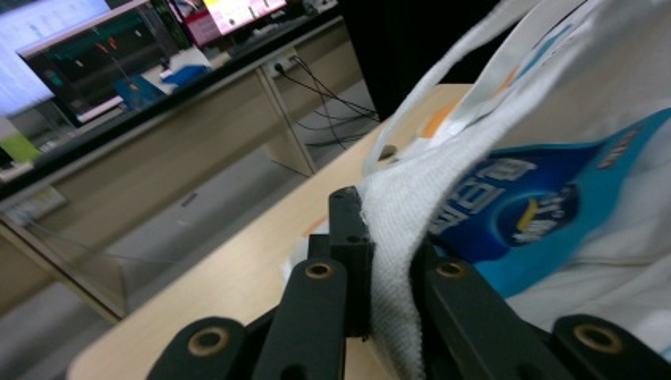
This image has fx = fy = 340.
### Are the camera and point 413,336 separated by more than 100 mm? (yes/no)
no

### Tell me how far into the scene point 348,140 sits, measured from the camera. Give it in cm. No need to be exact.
230

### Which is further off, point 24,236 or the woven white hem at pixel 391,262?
point 24,236

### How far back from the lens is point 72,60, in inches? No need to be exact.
68

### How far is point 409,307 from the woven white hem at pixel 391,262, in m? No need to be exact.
0.01

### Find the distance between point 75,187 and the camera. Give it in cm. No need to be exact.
142

